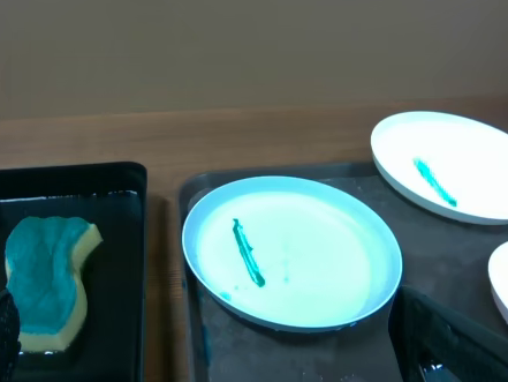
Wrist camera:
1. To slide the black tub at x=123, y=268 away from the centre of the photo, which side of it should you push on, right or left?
Right.
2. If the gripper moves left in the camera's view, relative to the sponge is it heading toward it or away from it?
Toward it.
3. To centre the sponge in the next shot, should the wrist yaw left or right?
Left.
